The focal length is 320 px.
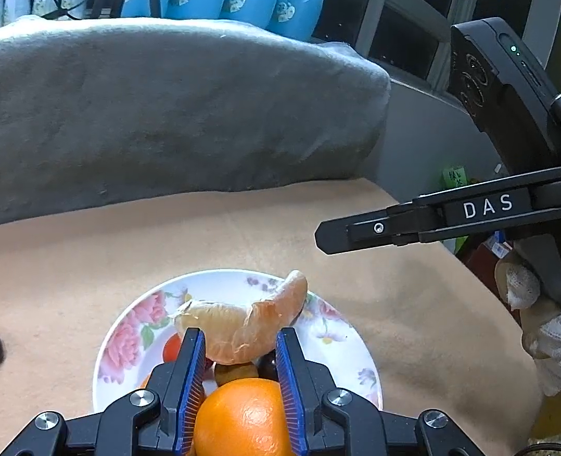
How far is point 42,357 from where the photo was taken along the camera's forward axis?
16.0 centimetres

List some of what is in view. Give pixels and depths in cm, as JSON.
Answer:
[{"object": "peeled pomelo wedge", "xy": [241, 325], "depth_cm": 17.5}, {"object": "grey blanket-covered ridge", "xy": [101, 117], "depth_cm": 24.4}, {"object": "floral white plate", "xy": [123, 351], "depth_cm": 16.8}]

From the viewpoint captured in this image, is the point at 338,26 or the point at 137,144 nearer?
the point at 137,144

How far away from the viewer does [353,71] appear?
367 millimetres

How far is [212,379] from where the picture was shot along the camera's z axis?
0.188m

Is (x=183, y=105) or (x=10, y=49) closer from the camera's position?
(x=10, y=49)

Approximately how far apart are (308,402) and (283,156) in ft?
1.138

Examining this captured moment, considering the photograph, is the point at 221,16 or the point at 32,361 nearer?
the point at 32,361

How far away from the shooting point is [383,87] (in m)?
0.401

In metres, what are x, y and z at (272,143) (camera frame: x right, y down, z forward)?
(-0.008, -0.100, 0.375)

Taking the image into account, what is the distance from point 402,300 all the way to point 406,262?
0.068 m

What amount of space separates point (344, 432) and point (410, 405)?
187 millimetres

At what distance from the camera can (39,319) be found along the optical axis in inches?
7.10

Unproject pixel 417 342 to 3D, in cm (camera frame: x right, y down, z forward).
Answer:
(12.9, 10.2, 26.5)

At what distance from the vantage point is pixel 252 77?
30.6cm

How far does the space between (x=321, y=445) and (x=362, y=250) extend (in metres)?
0.302

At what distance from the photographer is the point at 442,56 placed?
1562 mm

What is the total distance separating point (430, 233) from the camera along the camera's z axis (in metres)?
0.118
